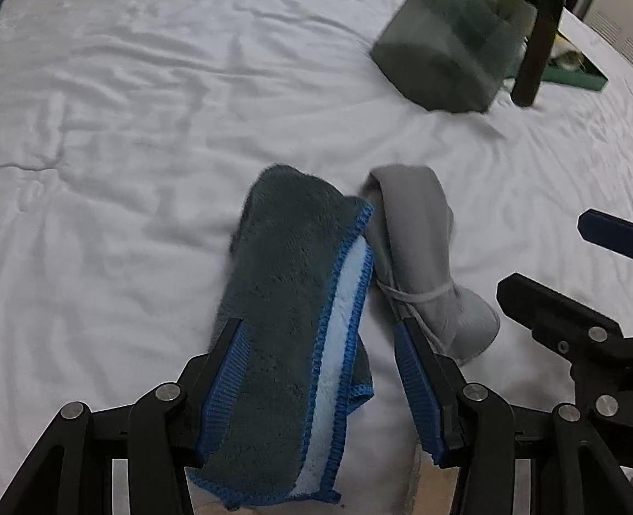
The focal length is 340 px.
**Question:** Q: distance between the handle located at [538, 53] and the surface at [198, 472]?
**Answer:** approximately 12 inches

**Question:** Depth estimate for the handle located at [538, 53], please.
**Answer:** approximately 7 inches

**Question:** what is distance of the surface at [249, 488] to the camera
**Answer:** approximately 4 inches

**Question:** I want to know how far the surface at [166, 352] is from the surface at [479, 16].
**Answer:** approximately 12 inches

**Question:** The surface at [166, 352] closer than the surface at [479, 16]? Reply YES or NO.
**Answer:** YES

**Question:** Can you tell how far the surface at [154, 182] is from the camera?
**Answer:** approximately 8 inches

